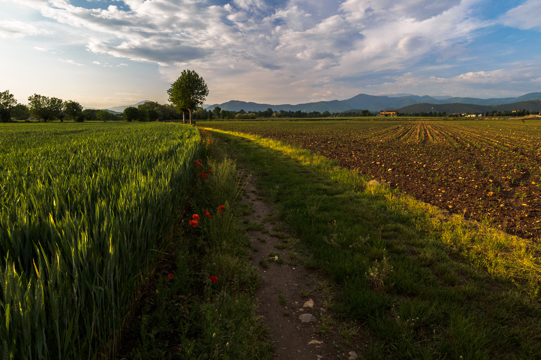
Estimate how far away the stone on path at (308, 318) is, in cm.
300.2
